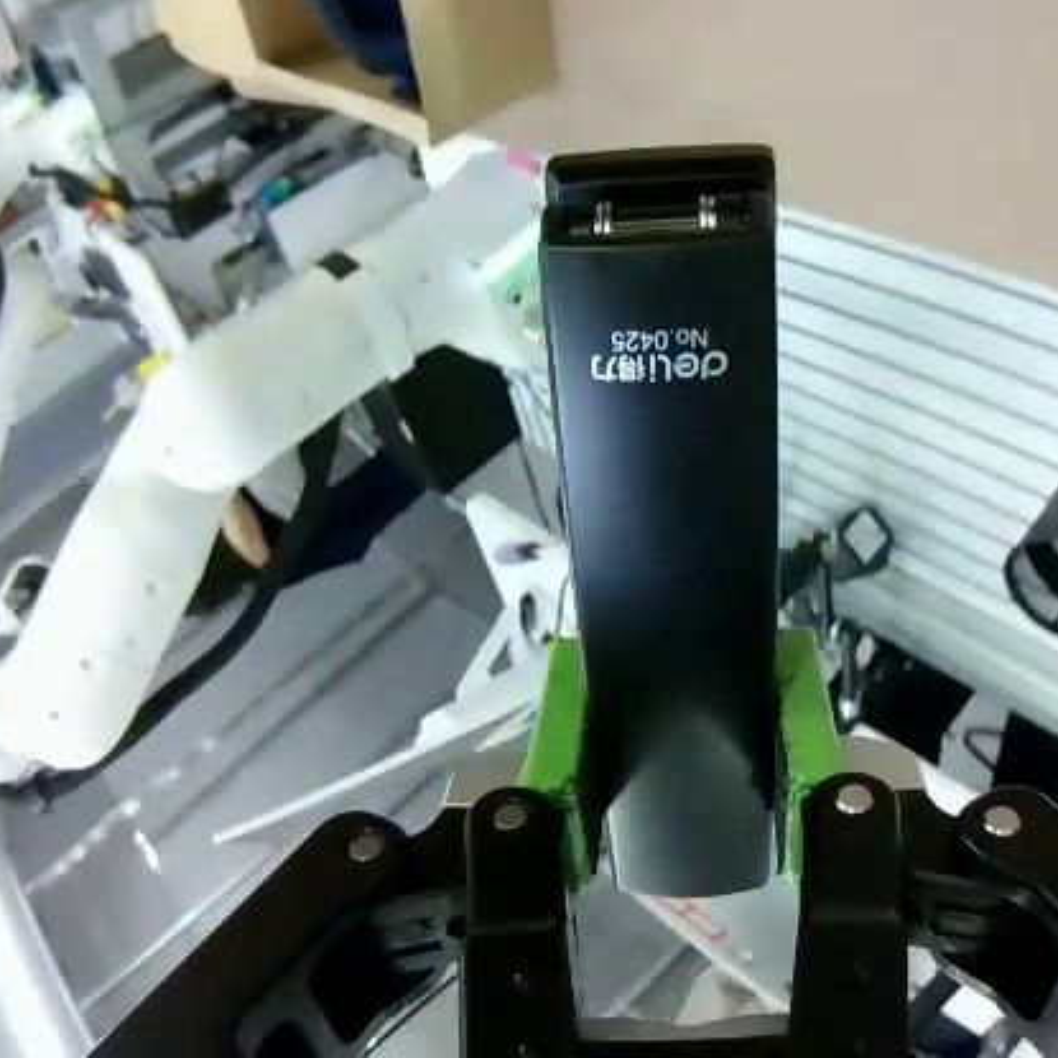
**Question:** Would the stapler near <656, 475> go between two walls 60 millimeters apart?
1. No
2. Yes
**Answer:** 2

